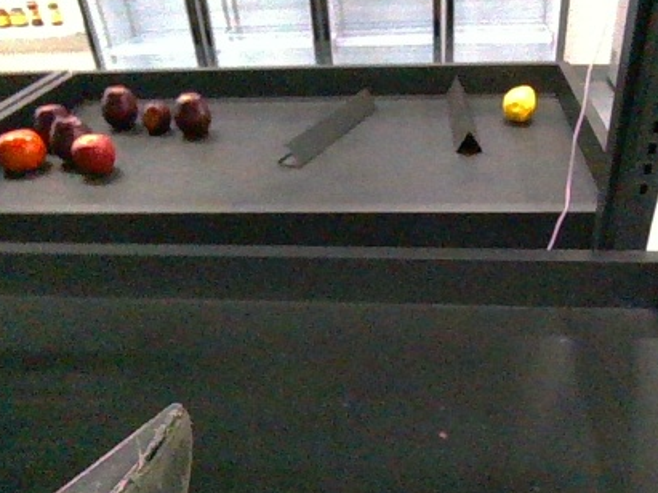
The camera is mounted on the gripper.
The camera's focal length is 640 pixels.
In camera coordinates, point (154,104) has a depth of 142.8 centimeters.
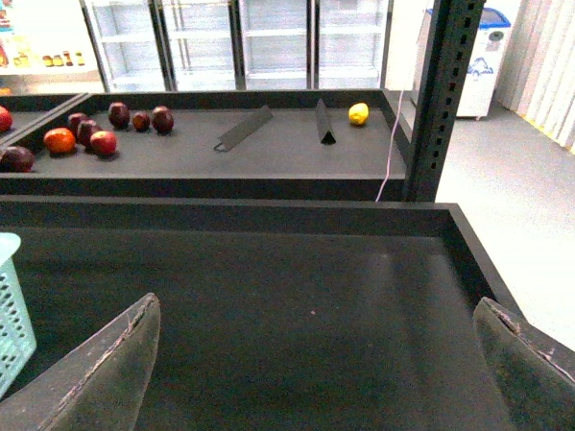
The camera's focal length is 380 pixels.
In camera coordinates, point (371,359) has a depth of 54.8 centimeters.
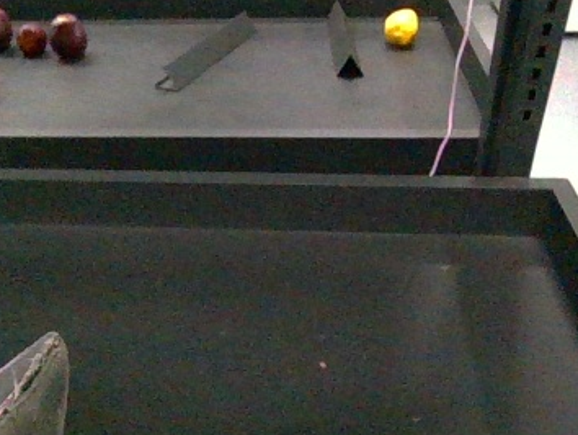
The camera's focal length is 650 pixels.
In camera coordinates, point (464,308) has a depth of 69.8 centimeters.
